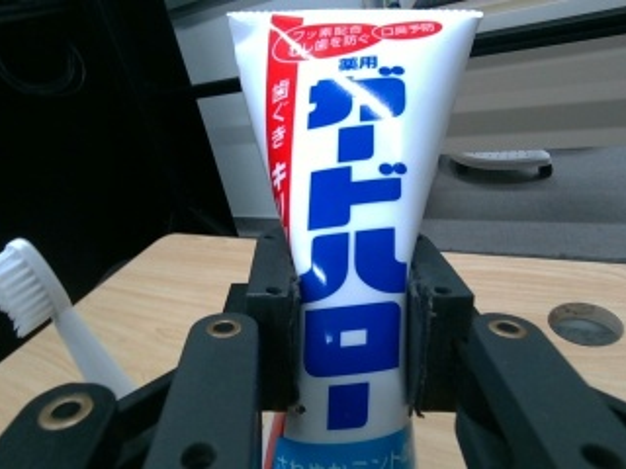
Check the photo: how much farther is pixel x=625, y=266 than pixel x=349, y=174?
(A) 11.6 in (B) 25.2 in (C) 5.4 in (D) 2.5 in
(A)
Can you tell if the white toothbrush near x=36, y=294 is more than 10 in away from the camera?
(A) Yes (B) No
(B)
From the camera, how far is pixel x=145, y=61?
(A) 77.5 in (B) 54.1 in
(B)
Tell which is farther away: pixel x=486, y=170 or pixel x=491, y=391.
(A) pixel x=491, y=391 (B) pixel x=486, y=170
(B)
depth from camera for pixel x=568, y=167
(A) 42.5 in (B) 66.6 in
(B)
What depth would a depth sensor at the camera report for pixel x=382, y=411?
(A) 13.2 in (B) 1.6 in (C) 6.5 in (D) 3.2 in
(D)
